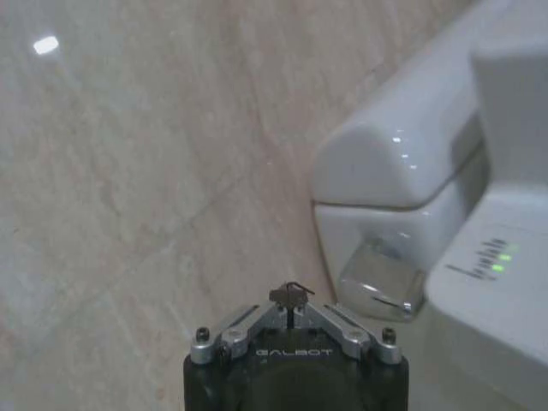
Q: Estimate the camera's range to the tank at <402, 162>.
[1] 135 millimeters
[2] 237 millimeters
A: 2
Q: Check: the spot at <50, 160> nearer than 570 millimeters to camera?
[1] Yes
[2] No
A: 1
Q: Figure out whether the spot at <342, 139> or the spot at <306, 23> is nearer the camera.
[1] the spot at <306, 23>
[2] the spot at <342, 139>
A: 2
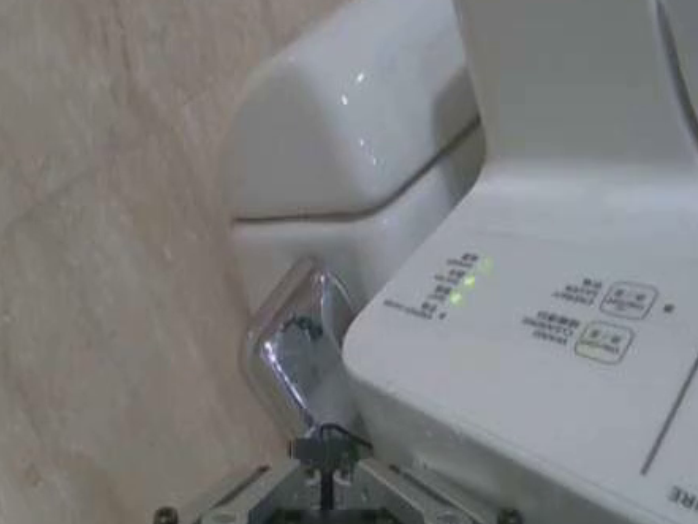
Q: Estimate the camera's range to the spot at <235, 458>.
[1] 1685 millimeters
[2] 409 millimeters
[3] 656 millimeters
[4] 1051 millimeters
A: 2
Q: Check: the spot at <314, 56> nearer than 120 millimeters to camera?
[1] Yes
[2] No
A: 2
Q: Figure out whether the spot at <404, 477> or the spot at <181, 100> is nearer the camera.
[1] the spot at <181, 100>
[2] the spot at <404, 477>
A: 2
